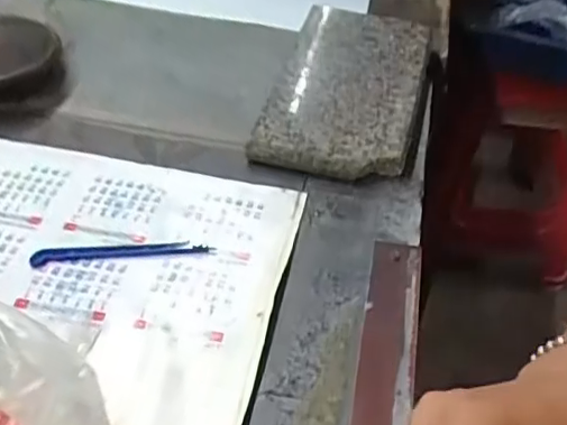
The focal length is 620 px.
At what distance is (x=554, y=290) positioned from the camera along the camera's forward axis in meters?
1.330

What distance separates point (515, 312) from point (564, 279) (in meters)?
0.127

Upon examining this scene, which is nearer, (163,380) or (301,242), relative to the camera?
(163,380)

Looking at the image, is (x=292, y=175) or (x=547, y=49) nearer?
(x=292, y=175)

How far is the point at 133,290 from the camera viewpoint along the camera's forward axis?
1.505 feet

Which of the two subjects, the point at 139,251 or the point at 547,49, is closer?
the point at 139,251

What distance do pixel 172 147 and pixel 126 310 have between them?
173 millimetres

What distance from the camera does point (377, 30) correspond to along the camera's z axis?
69.3 cm

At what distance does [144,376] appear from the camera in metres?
0.412

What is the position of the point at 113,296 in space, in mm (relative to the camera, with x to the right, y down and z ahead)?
(-118, 59, 453)

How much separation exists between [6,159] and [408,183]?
34.1 centimetres

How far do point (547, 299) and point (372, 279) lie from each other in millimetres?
1026

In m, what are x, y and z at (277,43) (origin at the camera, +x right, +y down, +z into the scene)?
(-0.005, -0.177, 0.652)

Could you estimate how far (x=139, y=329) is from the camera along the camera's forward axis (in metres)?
0.435

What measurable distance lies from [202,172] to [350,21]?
288 mm

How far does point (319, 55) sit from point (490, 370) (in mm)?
988

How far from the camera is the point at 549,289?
1.335 metres

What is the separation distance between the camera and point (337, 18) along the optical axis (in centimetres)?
67.8

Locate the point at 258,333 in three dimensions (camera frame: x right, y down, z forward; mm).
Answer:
(-16, 82, 427)

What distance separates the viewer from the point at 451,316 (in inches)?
53.14

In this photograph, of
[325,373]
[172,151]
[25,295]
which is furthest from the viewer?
[172,151]

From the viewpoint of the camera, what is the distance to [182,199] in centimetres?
52.0

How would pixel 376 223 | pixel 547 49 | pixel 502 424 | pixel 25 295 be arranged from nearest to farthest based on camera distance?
pixel 502 424 → pixel 25 295 → pixel 376 223 → pixel 547 49
